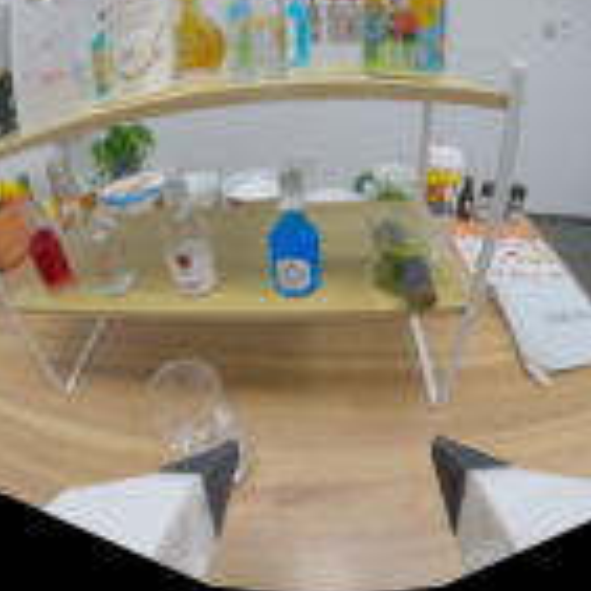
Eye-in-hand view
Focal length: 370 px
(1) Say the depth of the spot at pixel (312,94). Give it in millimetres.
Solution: It's roughly 184mm from the lens.
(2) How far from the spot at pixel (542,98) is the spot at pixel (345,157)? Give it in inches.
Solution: Around 52.0in, point to point.
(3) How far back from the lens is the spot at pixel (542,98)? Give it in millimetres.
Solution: The spot at pixel (542,98) sits about 1596mm away.
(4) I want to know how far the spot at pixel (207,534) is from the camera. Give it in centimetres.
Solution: Approximately 9.6cm.
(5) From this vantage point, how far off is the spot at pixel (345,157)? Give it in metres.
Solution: Somewhere near 1.990m.
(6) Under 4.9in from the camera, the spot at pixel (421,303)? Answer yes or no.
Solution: No
